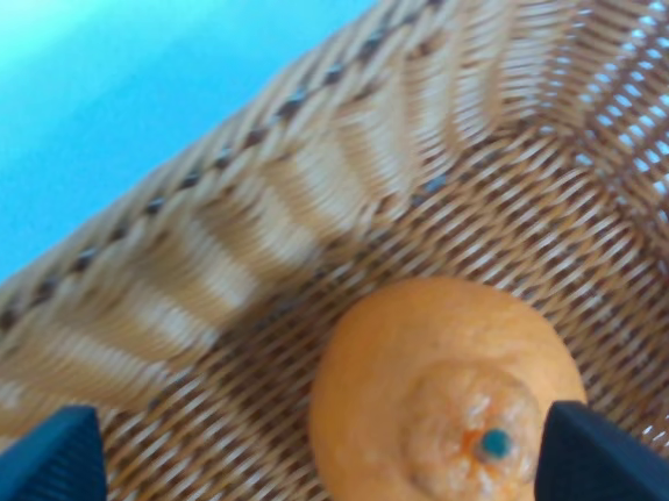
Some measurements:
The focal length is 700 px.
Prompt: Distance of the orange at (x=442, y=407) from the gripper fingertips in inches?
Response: 2.4 inches.

